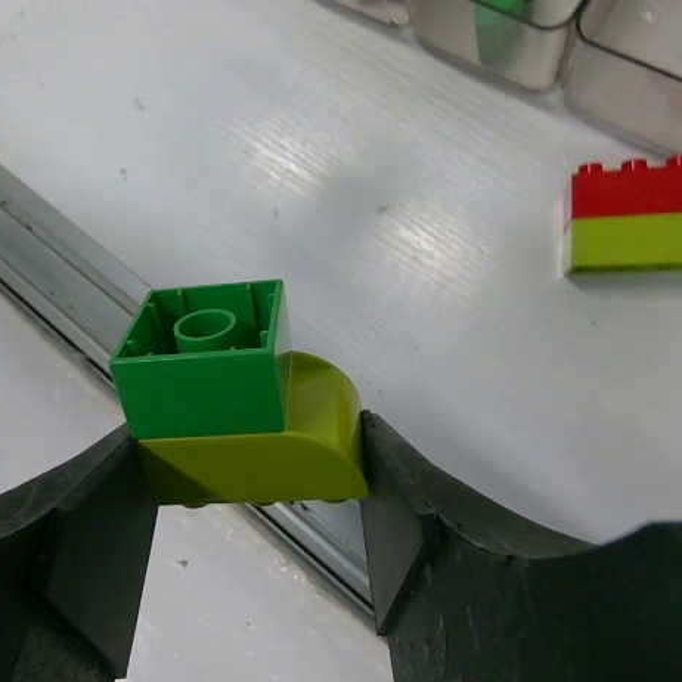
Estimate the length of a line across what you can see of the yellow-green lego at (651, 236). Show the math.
Real size ~ 2.1 cm
Opposite edges: (651, 214), (653, 269)
Apparent size = sqrt((653 - 651)**2 + (269 - 214)**2) = 55 px
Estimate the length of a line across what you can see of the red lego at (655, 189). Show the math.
Real size ~ 1.9 cm
Opposite edges: (654, 166), (657, 213)
Apparent size = sqrt((657 - 654)**2 + (213 - 166)**2) = 47 px
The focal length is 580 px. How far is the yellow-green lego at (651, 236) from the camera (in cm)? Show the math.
Depth = focal length * real size / apparent size = 580 * 2.1 / 55 = 22.1 cm
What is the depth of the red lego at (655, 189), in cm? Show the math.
Depth = focal length * real size / apparent size = 580 * 1.9 / 47 = 23.4 cm
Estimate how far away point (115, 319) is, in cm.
35.5
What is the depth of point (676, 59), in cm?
24.8
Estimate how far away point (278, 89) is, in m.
0.313
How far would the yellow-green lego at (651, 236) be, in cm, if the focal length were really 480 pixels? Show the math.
Depth = focal length * real size / apparent size = 480 * 2.1 / 55 = 18.3 cm
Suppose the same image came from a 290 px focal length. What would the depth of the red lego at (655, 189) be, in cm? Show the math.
Depth = focal length * real size / apparent size = 290 * 1.9 / 47 = 11.7 cm
